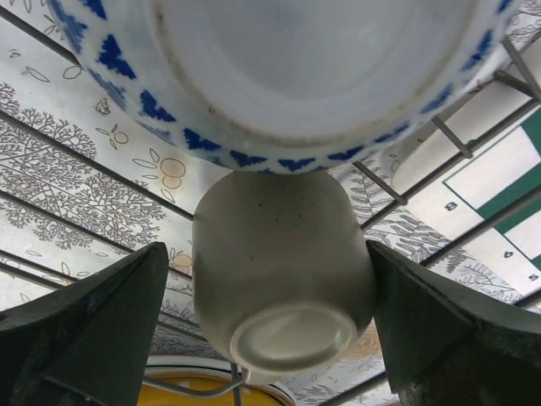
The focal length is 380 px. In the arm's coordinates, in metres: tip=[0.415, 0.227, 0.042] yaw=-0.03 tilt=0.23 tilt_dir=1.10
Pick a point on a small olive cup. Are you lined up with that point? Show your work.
Small olive cup: at (281, 274)
Spot straight below the gripper: (264, 246)
Offset right in the picture ≈ 0.002 m
Offset up in the picture ≈ 0.028 m, after correcting for the viewing angle (in raw pixels, the point is below the landing spot)
Picture right, in the arm's axes = (cos(yaw), sin(yaw)) = (cos(-0.03), sin(-0.03)) = (1.000, -0.030)
Picture up, in the arm's axes = (-sin(yaw), cos(yaw)) = (0.030, 1.000)
Move = offset right × picture right + offset up × picture up = 0.002 × (1.000, -0.030) + 0.028 × (0.030, 1.000) = (0.003, 0.028) m
Target = tip + move = (0.415, 0.227) + (0.003, 0.028) = (0.418, 0.255) m
Distance to move = √(0.003² + 0.028²) = 0.028 m
Lined up (within 0.02 m)? 0.028 ≥ 0.02, so no
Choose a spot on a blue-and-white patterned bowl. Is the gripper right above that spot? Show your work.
Blue-and-white patterned bowl: at (287, 64)
Spot straight below the gripper: (264, 246)
Offset right in the picture ≈ 0.001 m
Offset up in the picture ≈ 0.085 m
Picture right, in the arm's axes = (cos(yaw), sin(yaw)) = (cos(-0.03), sin(-0.03)) = (1.000, -0.030)
Picture up, in the arm's axes = (-sin(yaw), cos(yaw)) = (0.030, 1.000)
Move = offset right × picture right + offset up × picture up = 0.001 × (1.000, -0.030) + 0.085 × (0.030, 1.000) = (0.004, 0.085) m
Target = tip + move = (0.415, 0.227) + (0.004, 0.085) = (0.419, 0.312) m
Distance to move = √(0.004² + 0.085²) = 0.085 m
Lined up (within 0.02 m)? 0.085 ≥ 0.02, so no
